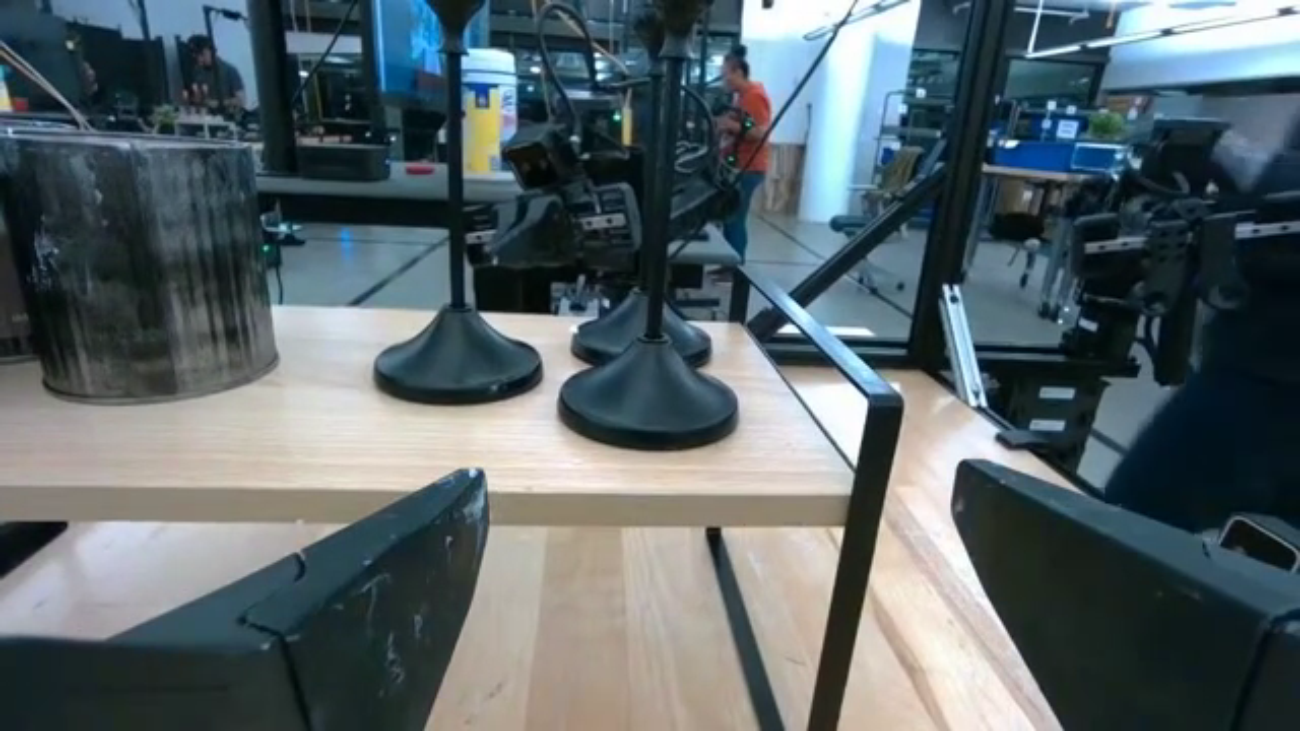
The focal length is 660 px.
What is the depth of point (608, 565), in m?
0.398
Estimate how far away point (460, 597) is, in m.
0.095
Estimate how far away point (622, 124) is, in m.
0.619
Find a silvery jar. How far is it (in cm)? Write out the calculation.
Pixel: (141, 256)
Endpoints: (121, 135), (155, 401)
Size in pixels = √((155 - 121)² + (401 - 135)²) = 268 px
Actual size ≈ 8.8 cm
Depth = focal length · actual size / size in pixels = 660 · 8.8 / 268 = 21.7 cm
